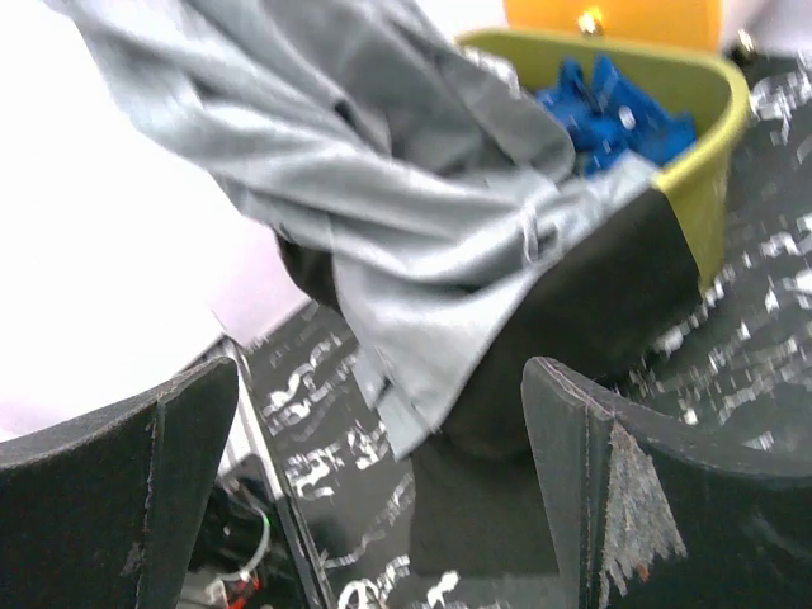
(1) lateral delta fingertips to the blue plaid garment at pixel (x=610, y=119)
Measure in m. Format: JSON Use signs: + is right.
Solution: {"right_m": 0.19}
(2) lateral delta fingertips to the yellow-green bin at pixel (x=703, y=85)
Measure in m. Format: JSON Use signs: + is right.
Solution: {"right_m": 0.22}
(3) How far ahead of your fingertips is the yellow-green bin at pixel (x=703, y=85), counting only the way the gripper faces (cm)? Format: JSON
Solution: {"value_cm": 25}
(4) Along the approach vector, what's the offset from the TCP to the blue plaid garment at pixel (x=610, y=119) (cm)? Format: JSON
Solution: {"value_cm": 31}
